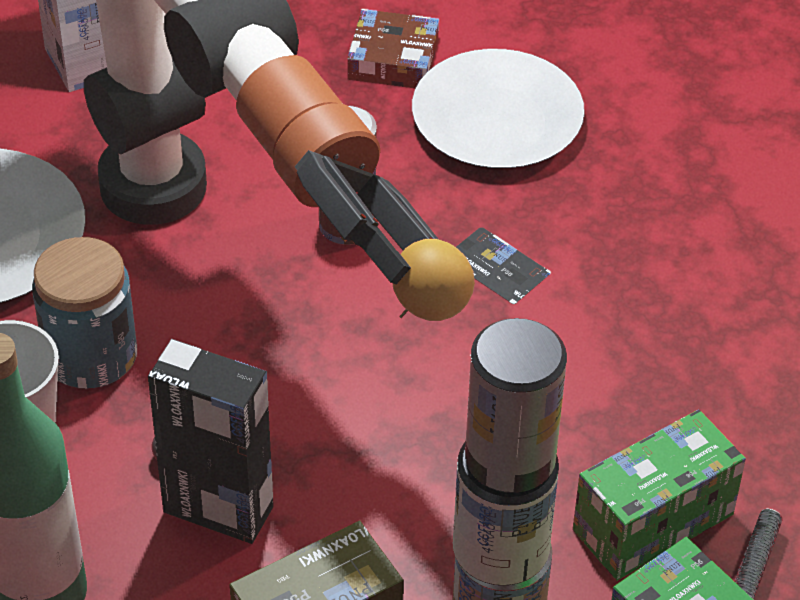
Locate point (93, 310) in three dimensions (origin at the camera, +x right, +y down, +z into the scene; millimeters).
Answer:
(-258, 9, 1828)

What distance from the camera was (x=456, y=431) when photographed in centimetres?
187.5

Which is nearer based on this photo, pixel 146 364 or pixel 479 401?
pixel 479 401

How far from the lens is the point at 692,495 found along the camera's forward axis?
1750mm

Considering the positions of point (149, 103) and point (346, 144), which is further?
point (149, 103)

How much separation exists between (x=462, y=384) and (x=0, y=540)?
0.456 metres

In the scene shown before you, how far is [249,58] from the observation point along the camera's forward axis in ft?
5.696

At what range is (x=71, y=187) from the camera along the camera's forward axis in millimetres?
2036

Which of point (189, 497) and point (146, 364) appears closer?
point (189, 497)

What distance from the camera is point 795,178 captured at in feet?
6.842

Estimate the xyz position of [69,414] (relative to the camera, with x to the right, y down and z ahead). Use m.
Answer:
(-0.286, 0.099, 1.881)

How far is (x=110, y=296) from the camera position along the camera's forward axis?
1828mm

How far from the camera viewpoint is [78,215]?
2014 mm

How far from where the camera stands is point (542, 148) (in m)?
2.091

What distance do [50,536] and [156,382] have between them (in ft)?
0.467

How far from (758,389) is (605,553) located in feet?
0.790

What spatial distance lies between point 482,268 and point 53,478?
53.5 cm
